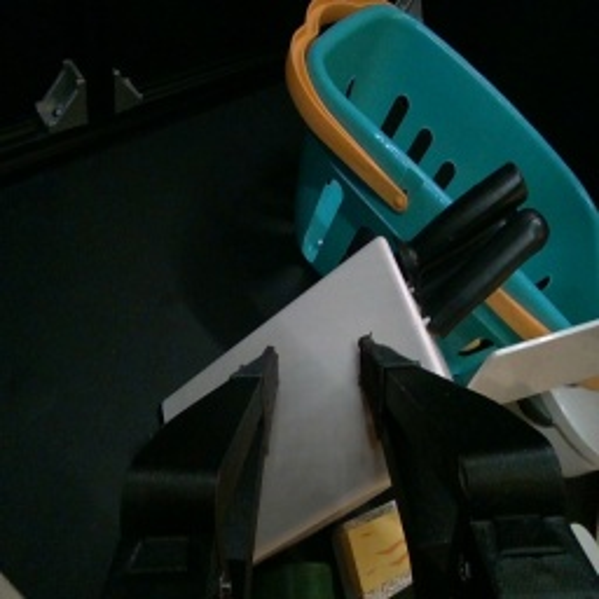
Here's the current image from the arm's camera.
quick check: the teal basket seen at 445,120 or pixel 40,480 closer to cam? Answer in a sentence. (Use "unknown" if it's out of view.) Between the teal basket seen at 445,120 and pixel 40,480, the one that comes first in depth is pixel 40,480.
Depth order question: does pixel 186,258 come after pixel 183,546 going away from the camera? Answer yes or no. yes
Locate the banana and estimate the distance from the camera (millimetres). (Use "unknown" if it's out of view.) unknown
